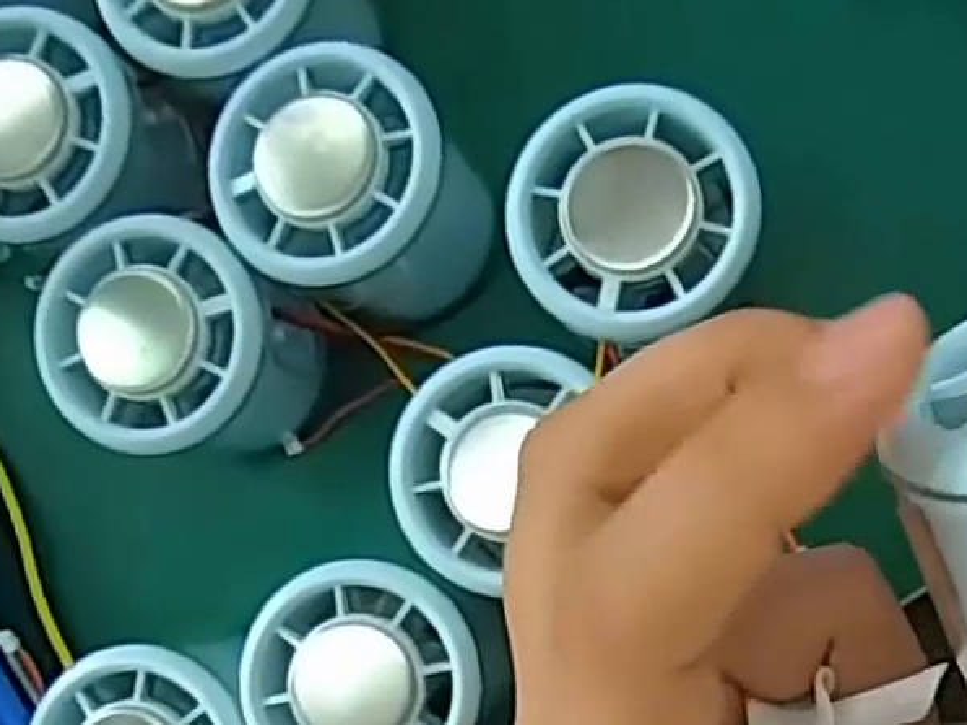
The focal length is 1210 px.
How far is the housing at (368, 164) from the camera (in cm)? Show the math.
Endpoints: (210, 195), (492, 197)
Actual size ≈ 7.2 cm
Apparent size = √((492 - 210)² + (197 - 195)²) = 282 px
Depth = focal length × actual size / apparent size = 1210 × 7.2 / 282 = 30.9 cm
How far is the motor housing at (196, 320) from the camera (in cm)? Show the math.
Endpoints: (32, 340), (322, 340)
Actual size ≈ 7.5 cm
Apparent size = 322 - 32 = 290 px
Depth = focal length × actual size / apparent size = 1210 × 7.5 / 290 = 31.3 cm
